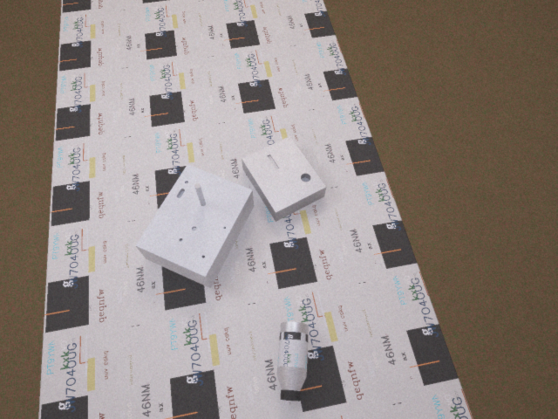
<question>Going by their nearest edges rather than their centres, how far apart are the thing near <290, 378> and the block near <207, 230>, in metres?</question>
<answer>0.135</answer>
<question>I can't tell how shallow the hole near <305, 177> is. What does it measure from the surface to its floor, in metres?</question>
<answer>0.016</answer>
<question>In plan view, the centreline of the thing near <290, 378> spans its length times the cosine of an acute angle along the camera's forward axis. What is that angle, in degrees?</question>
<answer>3</answer>
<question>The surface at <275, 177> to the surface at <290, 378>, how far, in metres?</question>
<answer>0.345</answer>
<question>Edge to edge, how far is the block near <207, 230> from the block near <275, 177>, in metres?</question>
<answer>0.020</answer>
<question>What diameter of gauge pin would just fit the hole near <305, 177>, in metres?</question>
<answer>0.019</answer>
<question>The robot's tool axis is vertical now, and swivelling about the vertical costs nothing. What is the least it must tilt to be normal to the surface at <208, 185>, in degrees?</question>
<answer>0</answer>
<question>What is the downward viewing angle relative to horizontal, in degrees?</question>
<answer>63</answer>
